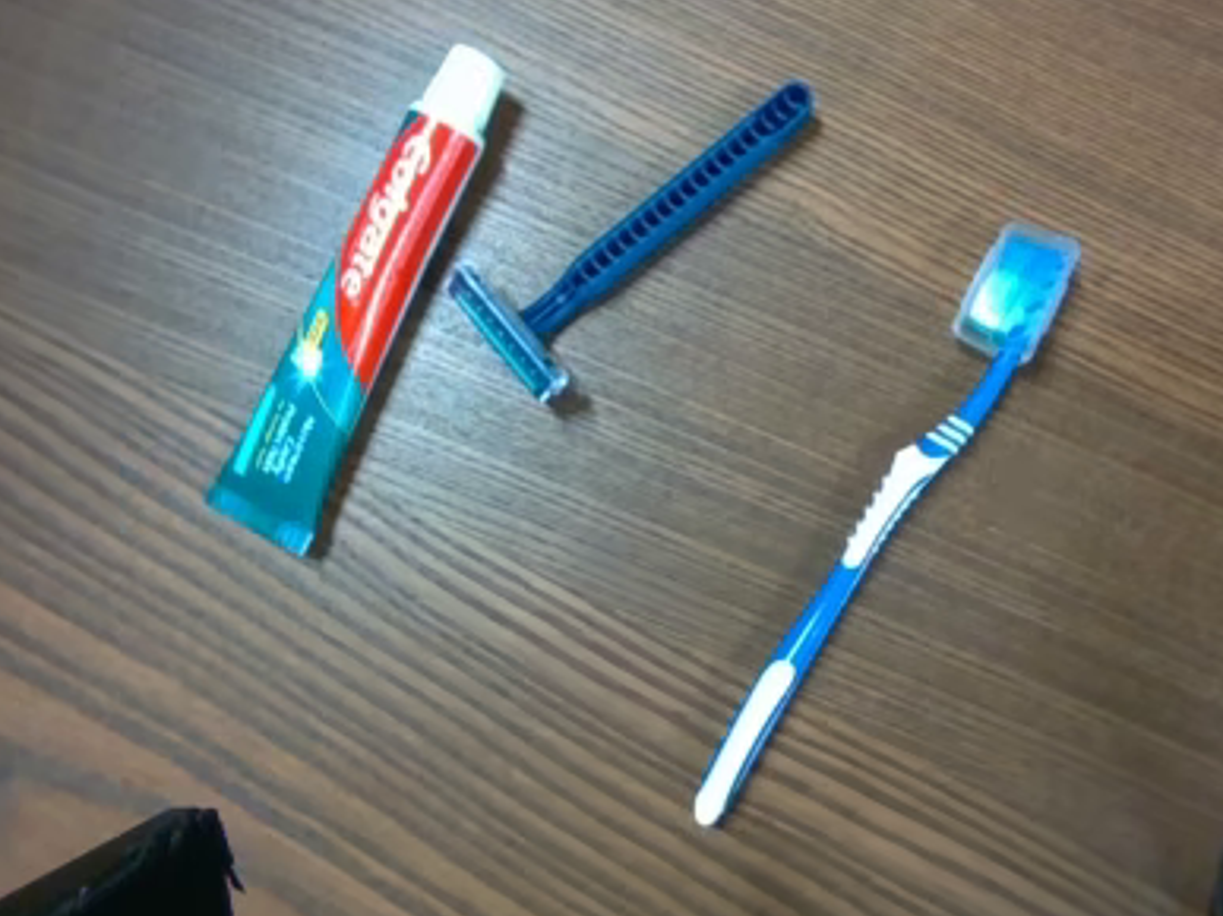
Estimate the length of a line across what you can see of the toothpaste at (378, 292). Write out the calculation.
Actual span ≈ 14.3 cm
Edge pixels: (255, 528), (498, 67)
Span in pixels = √((498 − 255)² + (528 − 67)²) = 521 px
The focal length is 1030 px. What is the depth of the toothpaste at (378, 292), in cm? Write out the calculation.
Depth = focal length × actual span / span in pixels = 1030 × 14.3 / 521 = 28.3 cm
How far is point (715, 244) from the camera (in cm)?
29.2
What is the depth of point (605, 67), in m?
0.296
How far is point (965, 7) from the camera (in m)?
0.296
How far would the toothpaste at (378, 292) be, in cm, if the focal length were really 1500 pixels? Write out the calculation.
Depth = focal length × actual span / span in pixels = 1500 × 14.3 / 521 = 41.2 cm
